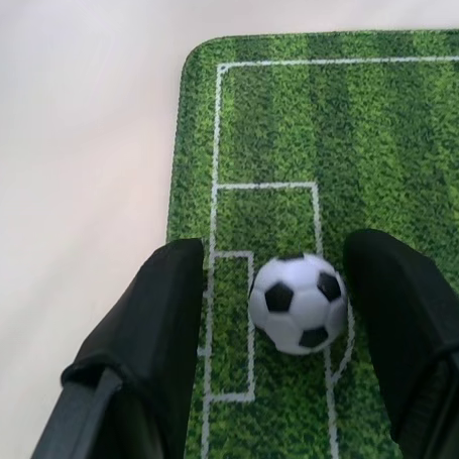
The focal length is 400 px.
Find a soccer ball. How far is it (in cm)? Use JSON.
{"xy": [299, 298], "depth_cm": 8.4}
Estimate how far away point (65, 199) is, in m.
0.12
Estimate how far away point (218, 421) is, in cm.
9.1
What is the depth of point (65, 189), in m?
0.12
